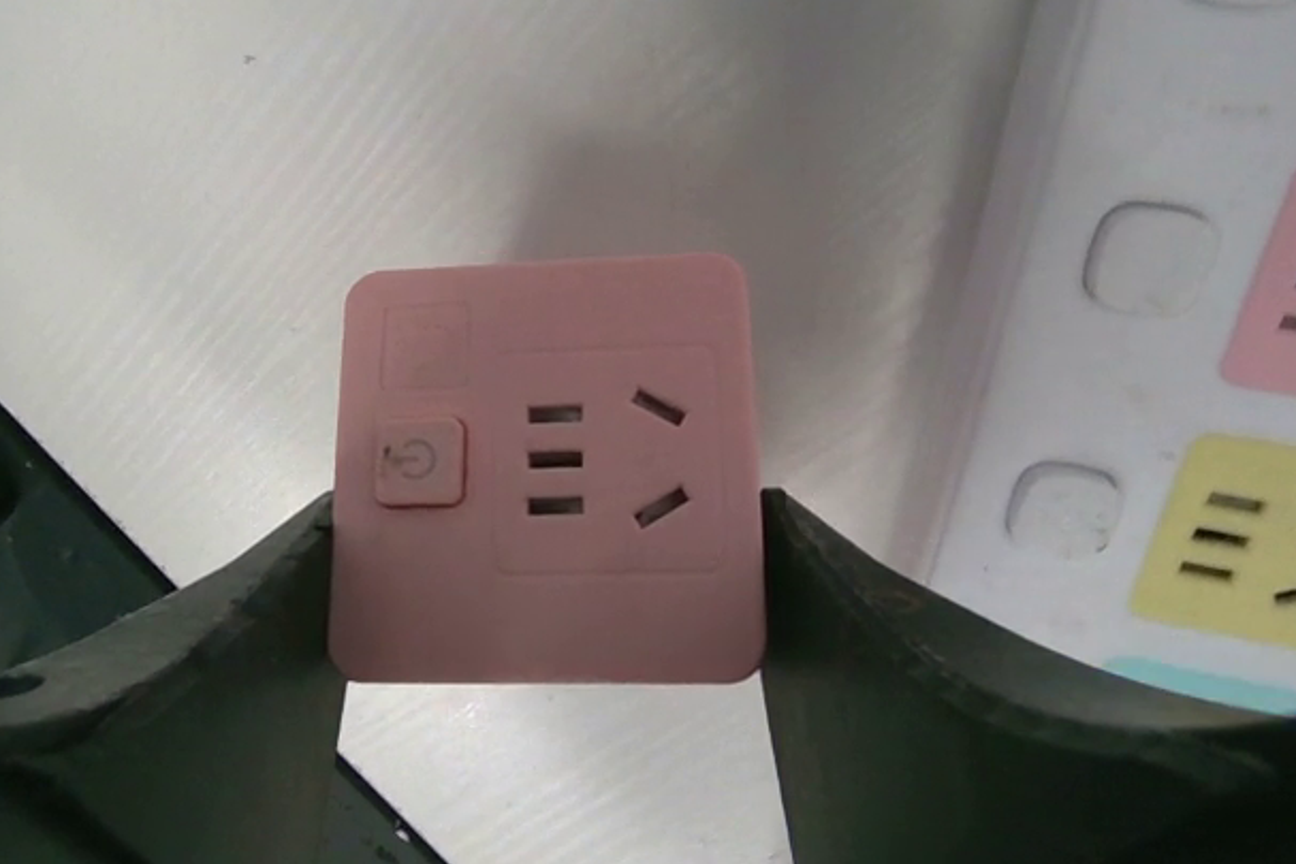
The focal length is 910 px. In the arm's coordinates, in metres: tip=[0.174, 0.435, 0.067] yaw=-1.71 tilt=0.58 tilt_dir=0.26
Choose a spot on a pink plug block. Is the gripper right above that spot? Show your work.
Pink plug block: pixel (547, 560)
Spot straight below the gripper: (551, 506)
Error right in the image ≈ 0.007 m
Error up in the image ≈ 0.007 m, after correcting for the viewing angle (in raw pixels, the point is below the landing spot)
Image right, in the arm's axes = (cos(yaw), sin(yaw)) = (cos(-1.71), sin(-1.71)) = (-0.139, -0.990)
Image up, in the arm's axes = (-sin(yaw), cos(yaw)) = (0.990, -0.139)
Move = error right * image right + error up * image up = 0.007 * (-0.139, -0.990) + 0.007 * (0.990, -0.139) = (0.006, -0.008) m
Target = tip + move = (0.174, 0.435) + (0.006, -0.008) = (0.180, 0.427) m
Distance to move = sqrt(0.006^2 + (-0.008)^2) = 0.010 m
Lined up (within 0.02 m)? 0.010 < 0.02, so yes
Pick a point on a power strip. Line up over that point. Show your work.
Power strip: pixel (1200, 528)
Spot straight below the gripper: (551, 506)
Error right in the image ≈ 0.101 m
Error up in the image ≈ 0.000 m
Image right, in the arm's axes = (cos(yaw), sin(yaw)) = (cos(-1.71), sin(-1.71)) = (-0.139, -0.990)
Image up, in the arm's axes = (-sin(yaw), cos(yaw)) = (0.990, -0.139)
Move = error right * image right + error up * image up = 0.101 * (-0.139, -0.990) + 0.000 * (0.990, -0.139) = (-0.014, -0.100) m
Target = tip + move = (0.174, 0.435) + (-0.014, -0.100) = (0.160, 0.335) m
Distance to move = sqrt((-0.014)^2 + (-0.100)^2) = 0.101 m
Lined up to begin with (within 0.02 m)? 0.101 >= 0.02, so no
